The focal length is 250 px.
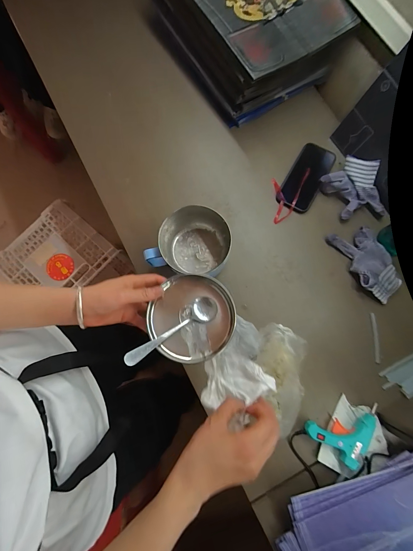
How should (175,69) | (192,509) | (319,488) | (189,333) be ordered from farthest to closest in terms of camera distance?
1. (175,69)
2. (319,488)
3. (189,333)
4. (192,509)

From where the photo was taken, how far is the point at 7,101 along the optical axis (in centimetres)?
135.1

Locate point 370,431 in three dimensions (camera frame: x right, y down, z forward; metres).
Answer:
(0.304, 0.289, 0.465)

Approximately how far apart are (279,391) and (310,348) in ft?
0.376

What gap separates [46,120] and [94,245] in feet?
3.299

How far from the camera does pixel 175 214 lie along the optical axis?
48.9cm

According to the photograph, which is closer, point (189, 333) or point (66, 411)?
point (66, 411)

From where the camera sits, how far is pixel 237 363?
14.30 inches

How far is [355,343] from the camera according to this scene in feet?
1.722

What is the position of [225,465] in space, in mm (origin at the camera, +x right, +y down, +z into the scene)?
(20, 200, 265)

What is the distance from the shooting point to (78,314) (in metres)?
0.338

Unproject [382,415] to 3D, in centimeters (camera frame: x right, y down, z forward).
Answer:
(34.4, 27.3, 48.9)

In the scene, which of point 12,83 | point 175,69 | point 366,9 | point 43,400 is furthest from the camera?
point 12,83

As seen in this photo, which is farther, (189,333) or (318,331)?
(318,331)

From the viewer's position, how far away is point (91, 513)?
1.064ft

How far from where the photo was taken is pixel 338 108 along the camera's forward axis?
2.180 feet

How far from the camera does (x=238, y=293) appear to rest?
54.3cm

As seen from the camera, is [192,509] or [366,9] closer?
[192,509]

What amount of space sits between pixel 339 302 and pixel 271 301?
0.484 feet

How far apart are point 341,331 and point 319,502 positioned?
306 millimetres

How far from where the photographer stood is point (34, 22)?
0.901 metres

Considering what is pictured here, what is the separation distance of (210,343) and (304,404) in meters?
0.266

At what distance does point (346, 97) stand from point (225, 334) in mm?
679
